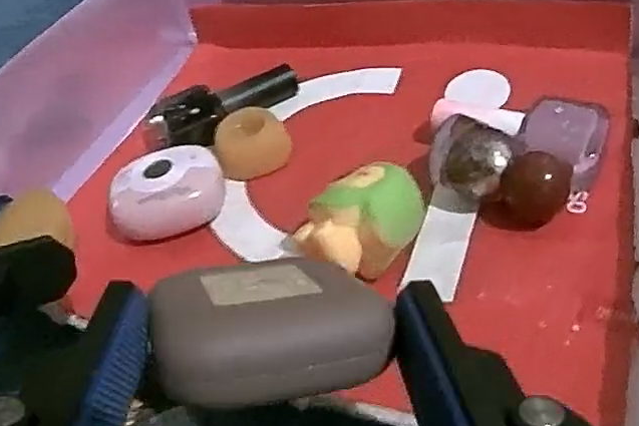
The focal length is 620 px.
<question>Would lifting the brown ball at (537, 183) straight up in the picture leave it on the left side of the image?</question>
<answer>no</answer>
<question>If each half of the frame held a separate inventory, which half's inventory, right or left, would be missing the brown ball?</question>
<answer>left</answer>
